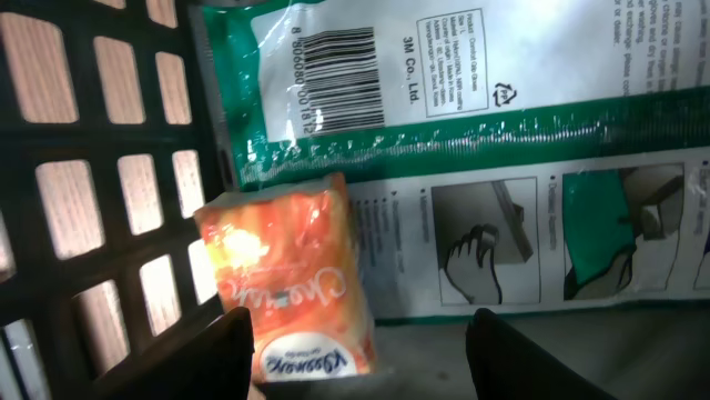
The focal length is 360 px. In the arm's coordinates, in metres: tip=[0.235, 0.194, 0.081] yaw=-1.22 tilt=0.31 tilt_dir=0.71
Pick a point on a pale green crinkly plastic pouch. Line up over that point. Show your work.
Pale green crinkly plastic pouch: pixel (378, 89)
Going straight down, the gripper lands at: (364, 284)
Gap right in the picture ≈ 0.003 m
Gap up in the picture ≈ 0.066 m
Picture right, in the arm's axes = (cos(yaw), sin(yaw)) = (cos(-1.22), sin(-1.22)) = (0.344, -0.939)
Picture up, in the arm's axes = (-sin(yaw), cos(yaw)) = (0.939, 0.344)
Move = gap right × picture right + gap up × picture up = 0.003 × (0.344, -0.939) + 0.066 × (0.939, 0.344) = (0.063, 0.020) m
Goal = tip + move = (0.235, 0.194) + (0.063, 0.020) = (0.298, 0.214) m
Length of the move = √(0.063² + 0.020²) = 0.066 m
Lined up before the move (within 0.02 m)? 0.066 ≥ 0.02, so no
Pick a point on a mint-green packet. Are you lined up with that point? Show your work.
Mint-green packet: pixel (617, 126)
Going straight down, the gripper lands at: (364, 284)
Gap right in the picture ≈ 0.085 m
Gap up in the picture ≈ 0.055 m
Picture right, in the arm's axes = (cos(yaw), sin(yaw)) = (cos(-1.22), sin(-1.22)) = (0.344, -0.939)
Picture up, in the arm's axes = (-sin(yaw), cos(yaw)) = (0.939, 0.344)
Move = gap right × picture right + gap up × picture up = 0.085 × (0.344, -0.939) + 0.055 × (0.939, 0.344) = (0.081, -0.061) m
Goal = tip + move = (0.235, 0.194) + (0.081, -0.061) = (0.316, 0.133) m
Length of the move = √(0.081² + (-0.061)²) = 0.101 m
Lined up (within 0.02 m)? 0.101 ≥ 0.02, so no
